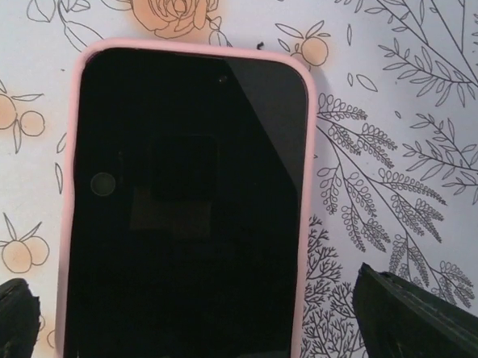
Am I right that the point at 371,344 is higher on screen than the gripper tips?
no
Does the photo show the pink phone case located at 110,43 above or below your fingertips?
above
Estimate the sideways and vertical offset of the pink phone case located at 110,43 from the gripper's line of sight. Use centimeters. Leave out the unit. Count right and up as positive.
-3, 6
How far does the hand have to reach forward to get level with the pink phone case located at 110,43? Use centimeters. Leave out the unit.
4
